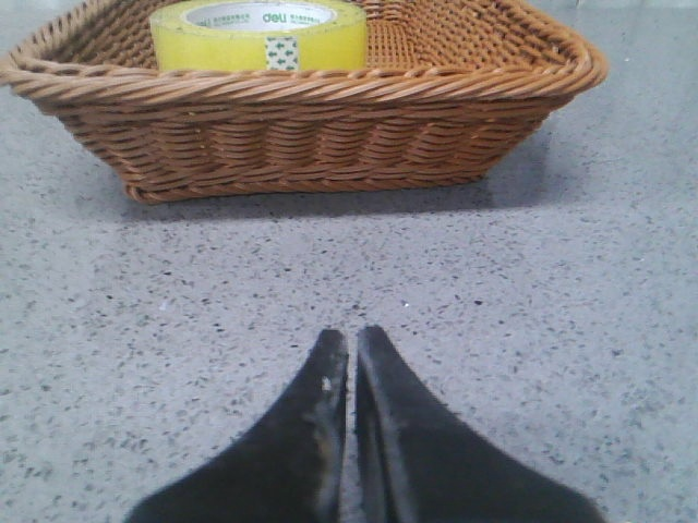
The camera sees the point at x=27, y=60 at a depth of 191 millimeters.
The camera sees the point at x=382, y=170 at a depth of 241 millimeters.
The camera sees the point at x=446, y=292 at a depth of 200 millimeters.
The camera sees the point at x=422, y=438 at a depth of 70 millimeters.
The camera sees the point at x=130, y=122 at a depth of 203 millimeters.
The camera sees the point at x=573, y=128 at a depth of 325 millimeters.
